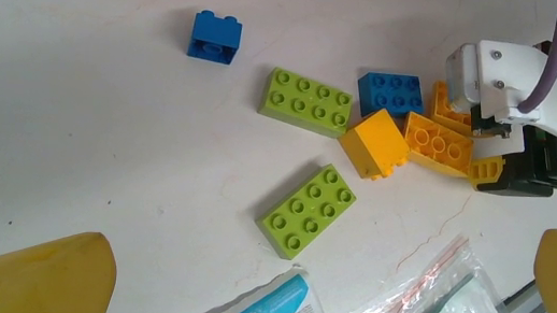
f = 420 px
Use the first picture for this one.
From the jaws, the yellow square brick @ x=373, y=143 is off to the right as seen in the photo.
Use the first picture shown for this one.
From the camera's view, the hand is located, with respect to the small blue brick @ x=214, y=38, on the right.
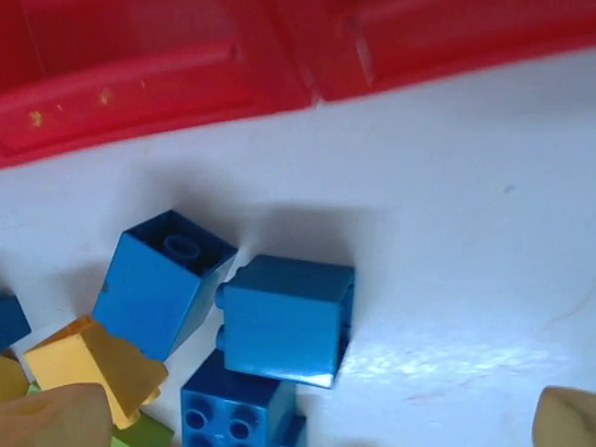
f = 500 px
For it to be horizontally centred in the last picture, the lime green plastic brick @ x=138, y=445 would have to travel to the right.
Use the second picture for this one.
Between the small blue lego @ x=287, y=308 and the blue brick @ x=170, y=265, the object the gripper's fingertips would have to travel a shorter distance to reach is the small blue lego.
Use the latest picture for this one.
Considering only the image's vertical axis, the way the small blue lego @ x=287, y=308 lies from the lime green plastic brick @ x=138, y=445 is up.
